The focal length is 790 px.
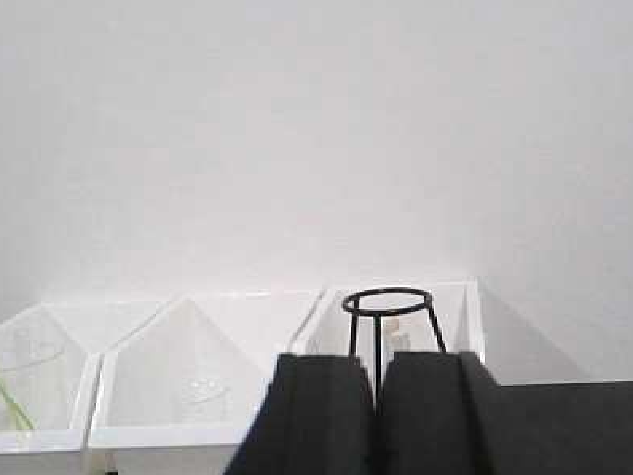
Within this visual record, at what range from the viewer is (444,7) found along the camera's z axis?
0.76 meters

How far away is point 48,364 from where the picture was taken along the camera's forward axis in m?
0.72

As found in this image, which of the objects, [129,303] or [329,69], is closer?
[329,69]

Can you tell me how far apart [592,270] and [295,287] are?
30.3 cm

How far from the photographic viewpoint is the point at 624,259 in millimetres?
771

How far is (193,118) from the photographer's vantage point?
0.81 m

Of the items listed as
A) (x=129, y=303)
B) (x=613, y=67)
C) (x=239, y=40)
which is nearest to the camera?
(x=613, y=67)

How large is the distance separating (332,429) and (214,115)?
2.430 feet

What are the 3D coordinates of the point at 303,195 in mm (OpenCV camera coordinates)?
(-13, -44, 812)

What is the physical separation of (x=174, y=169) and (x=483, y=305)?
0.35 m

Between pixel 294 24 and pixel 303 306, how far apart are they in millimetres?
287

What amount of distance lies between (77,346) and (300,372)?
806 mm

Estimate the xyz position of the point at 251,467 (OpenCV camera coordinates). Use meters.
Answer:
(-0.007, 0.025, 0.089)

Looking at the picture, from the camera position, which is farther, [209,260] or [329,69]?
[209,260]

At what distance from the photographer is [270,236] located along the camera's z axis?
825 mm

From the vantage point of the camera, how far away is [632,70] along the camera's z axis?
73.8cm

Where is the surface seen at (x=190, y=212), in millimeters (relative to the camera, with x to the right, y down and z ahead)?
(-131, -26, 834)

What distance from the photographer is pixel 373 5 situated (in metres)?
0.77

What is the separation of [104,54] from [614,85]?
0.51 meters

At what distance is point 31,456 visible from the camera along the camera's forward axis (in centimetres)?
65.7

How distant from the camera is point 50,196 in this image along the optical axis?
0.85 m

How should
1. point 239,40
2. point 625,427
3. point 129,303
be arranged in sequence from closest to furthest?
1. point 625,427
2. point 239,40
3. point 129,303

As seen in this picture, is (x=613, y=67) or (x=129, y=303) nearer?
(x=613, y=67)
